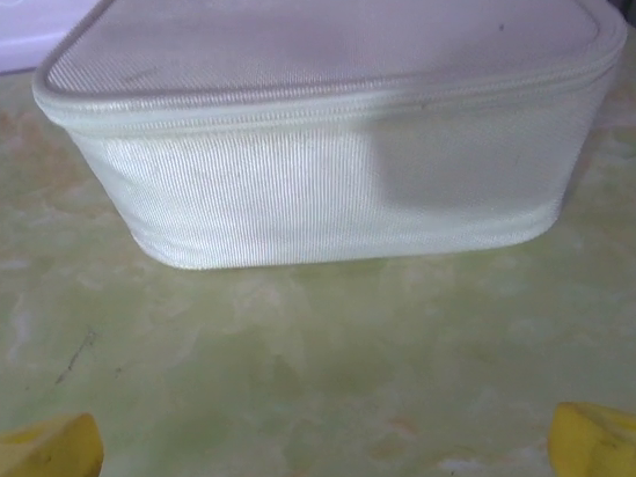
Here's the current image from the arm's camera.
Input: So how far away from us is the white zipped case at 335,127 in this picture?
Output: 16.5 cm from the camera.
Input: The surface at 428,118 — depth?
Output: 16.0 cm or so.
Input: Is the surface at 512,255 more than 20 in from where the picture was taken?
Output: nope
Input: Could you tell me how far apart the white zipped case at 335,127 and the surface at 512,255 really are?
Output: Estimated: 10.8 cm.
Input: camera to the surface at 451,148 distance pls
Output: 17.0 cm or so.
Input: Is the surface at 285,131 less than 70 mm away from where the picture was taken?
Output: nope
